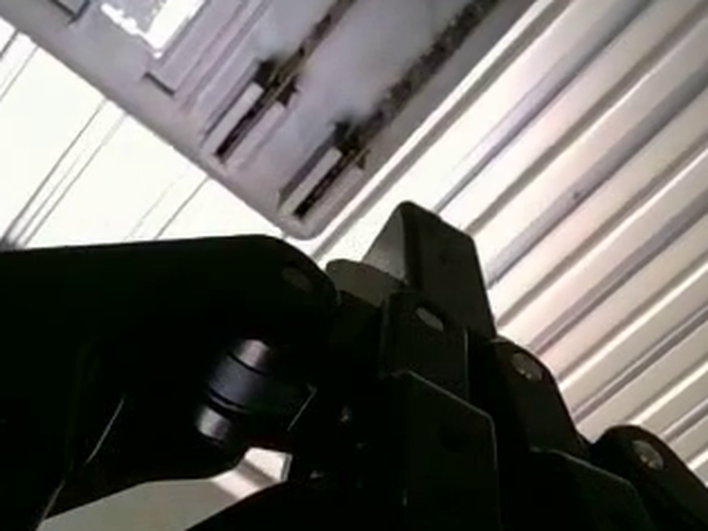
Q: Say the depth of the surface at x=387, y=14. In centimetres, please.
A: 31.5 centimetres
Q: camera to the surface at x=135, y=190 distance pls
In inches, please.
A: 14.1 inches
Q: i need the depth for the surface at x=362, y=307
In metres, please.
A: 0.124 metres
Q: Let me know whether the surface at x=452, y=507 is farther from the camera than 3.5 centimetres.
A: yes
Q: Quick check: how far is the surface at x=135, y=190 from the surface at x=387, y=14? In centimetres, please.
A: 12.3 centimetres
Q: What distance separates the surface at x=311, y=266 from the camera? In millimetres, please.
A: 116 millimetres
